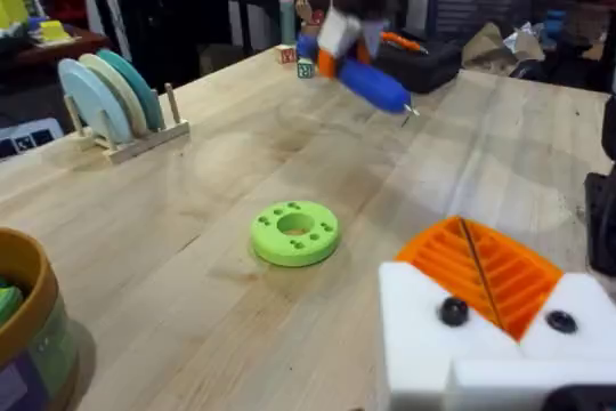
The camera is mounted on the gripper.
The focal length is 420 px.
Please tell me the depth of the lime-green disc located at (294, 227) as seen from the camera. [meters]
approximately 0.436m
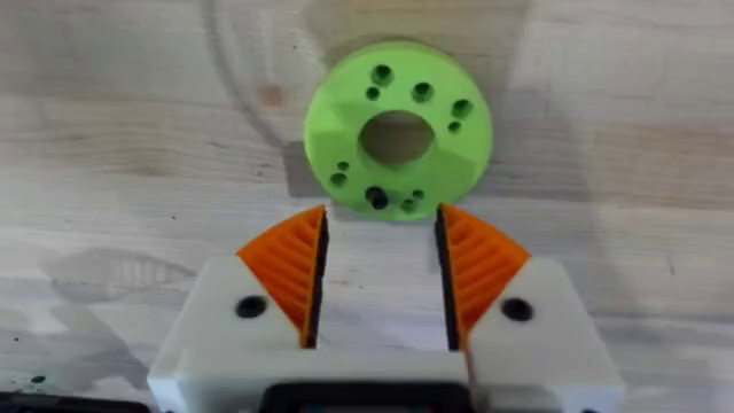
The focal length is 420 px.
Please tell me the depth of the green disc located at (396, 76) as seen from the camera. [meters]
approximately 0.181m
